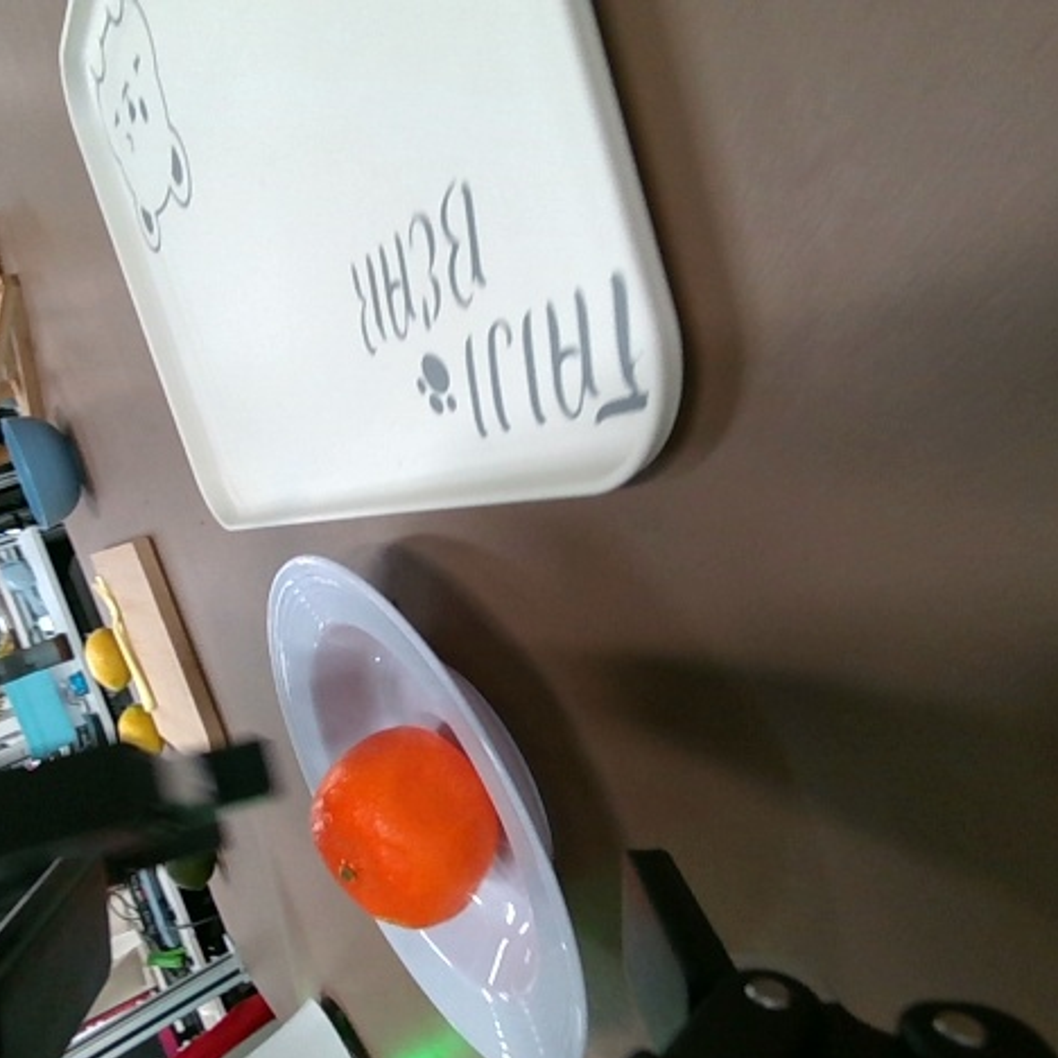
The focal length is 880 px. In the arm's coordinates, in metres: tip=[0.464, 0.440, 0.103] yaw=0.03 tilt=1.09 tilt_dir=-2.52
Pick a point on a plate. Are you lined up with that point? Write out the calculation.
Plate: at (356, 656)
Going straight down, the gripper lands at: (735, 660)
Error right in the image ~ -0.156 m
Error up in the image ~ -0.111 m
Image right, in the arm's axes = (cos(yaw), sin(yaw)) = (cos(0.03), sin(0.03)) = (1.000, 0.030)
Image up, in the arm's axes = (-sin(yaw), cos(yaw)) = (-0.030, 1.000)
Move = error right * image right + error up * image up = -0.156 * (1.000, 0.030) + (-0.111) * (-0.030, 1.000) = (-0.153, -0.116) m
Target = tip + move = (0.464, 0.440) + (-0.153, -0.116) = (0.311, 0.324) m
Length of the move = sqrt((-0.153)**2 + (-0.116)**2) = 0.192 m
Lined up (within 0.02 m)? 0.192 >= 0.02, so no
